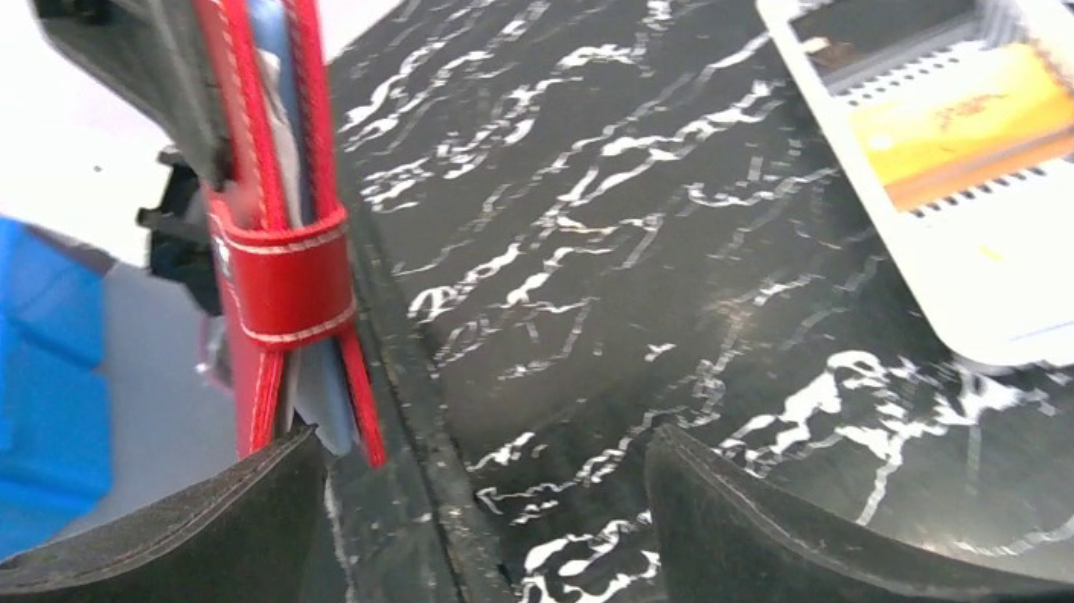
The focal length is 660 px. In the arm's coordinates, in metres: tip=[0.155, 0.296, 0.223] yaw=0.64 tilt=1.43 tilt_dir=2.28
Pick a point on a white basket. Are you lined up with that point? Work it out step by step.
White basket: pixel (1016, 268)
Going straight down, the gripper lands at: (690, 591)
Error right in the image ≈ 0.166 m
Error up in the image ≈ 0.112 m
Image right, in the arm's axes = (cos(yaw), sin(yaw)) = (cos(0.64), sin(0.64)) = (0.802, 0.597)
Image up, in the arm's axes = (-sin(yaw), cos(yaw)) = (-0.597, 0.802)
Move = error right * image right + error up * image up = 0.166 * (0.802, 0.597) + 0.112 * (-0.597, 0.802) = (0.066, 0.189) m
Goal = tip + move = (0.155, 0.296) + (0.066, 0.189) = (0.221, 0.485) m
Length of the move = sqrt(0.066^2 + 0.189^2) = 0.200 m
Lined up (within 0.02 m)? 0.200 >= 0.02, so no
